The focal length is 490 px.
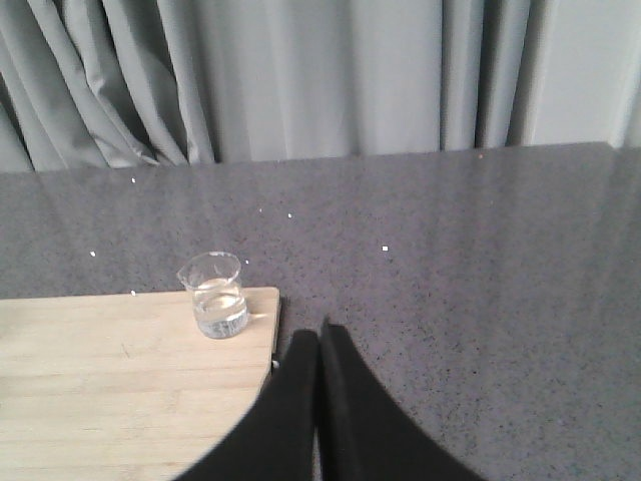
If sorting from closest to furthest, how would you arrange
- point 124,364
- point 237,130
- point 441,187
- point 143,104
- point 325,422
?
point 325,422 < point 124,364 < point 441,187 < point 143,104 < point 237,130

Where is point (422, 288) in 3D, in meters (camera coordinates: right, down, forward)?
(0.097, 0.058, 0.487)

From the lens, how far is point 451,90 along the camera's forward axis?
696mm

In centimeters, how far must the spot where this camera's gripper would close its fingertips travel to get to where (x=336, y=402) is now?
3.5

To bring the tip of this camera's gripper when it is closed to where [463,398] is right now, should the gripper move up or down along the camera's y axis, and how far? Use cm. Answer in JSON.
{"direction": "down", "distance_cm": 9.7}

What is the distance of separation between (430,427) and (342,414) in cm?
31.3

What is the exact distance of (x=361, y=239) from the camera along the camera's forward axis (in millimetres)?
562

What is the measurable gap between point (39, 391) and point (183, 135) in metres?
0.451

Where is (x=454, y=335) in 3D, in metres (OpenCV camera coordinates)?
(0.114, 0.093, 0.432)

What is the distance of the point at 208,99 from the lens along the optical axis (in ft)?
2.394

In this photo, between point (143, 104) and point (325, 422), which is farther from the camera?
point (143, 104)

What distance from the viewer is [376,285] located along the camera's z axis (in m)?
0.495

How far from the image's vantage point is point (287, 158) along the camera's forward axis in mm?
762

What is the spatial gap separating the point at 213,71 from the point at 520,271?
49.8cm

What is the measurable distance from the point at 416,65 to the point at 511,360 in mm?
427

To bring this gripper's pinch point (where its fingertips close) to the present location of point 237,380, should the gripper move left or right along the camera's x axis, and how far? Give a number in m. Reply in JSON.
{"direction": "left", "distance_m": 0.068}

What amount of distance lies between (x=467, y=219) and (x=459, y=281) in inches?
4.55

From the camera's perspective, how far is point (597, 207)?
0.585m

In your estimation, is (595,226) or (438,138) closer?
(595,226)

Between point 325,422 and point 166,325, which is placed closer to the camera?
point 325,422

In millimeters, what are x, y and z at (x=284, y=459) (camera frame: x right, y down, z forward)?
(-5, 30, 65)

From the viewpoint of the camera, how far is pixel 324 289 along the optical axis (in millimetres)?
495

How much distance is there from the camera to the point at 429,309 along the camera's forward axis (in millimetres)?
461

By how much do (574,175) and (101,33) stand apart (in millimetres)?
649

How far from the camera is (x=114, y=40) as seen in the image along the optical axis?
2.155 feet

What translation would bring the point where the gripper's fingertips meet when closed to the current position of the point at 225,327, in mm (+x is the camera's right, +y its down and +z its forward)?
(-83, 50, 296)

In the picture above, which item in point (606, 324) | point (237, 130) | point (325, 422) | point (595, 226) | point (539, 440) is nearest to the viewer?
point (325, 422)
